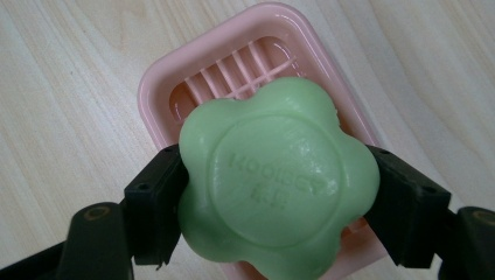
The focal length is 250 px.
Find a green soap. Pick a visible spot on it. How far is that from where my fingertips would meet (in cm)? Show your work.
Where the fingertips would meet: pixel (267, 154), depth ≈ 11.2 cm
Green soap: pixel (284, 177), depth ≈ 7.0 cm
Forward = object depth - fingertip depth = 7.0 - 11.2 = -4.2 cm
Right of the fingertips ≈ 0.1 cm
Down from the fingertips ≈ 0.4 cm
Straight-line distance = √(forward² + right² + down²) = √((-4.2)² + 0.1² + 0.4²) = 4.2 cm
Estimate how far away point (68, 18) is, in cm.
14.8
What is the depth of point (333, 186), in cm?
6.9
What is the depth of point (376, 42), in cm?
13.6
